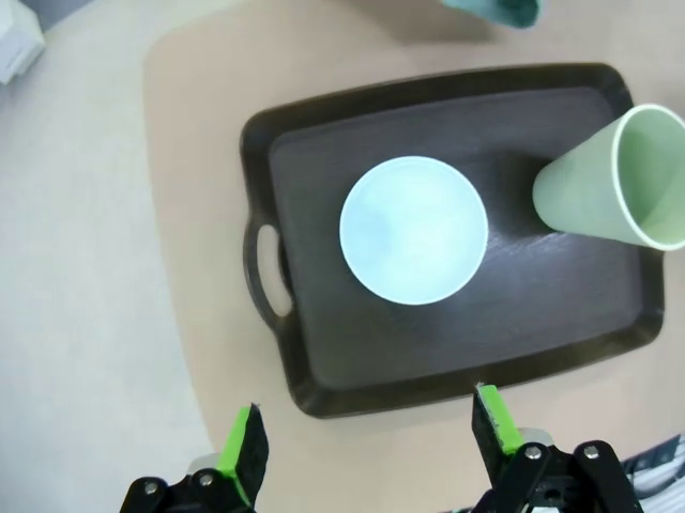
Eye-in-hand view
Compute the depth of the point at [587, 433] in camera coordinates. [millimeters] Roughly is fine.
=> I'd estimate 380 millimetres.
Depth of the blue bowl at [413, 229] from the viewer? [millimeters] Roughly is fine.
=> The depth is 335 millimetres.
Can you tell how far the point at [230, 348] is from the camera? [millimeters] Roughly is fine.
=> The point at [230, 348] sits about 359 millimetres away.
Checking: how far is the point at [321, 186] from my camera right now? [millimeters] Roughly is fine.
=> It's roughly 347 millimetres from the lens.
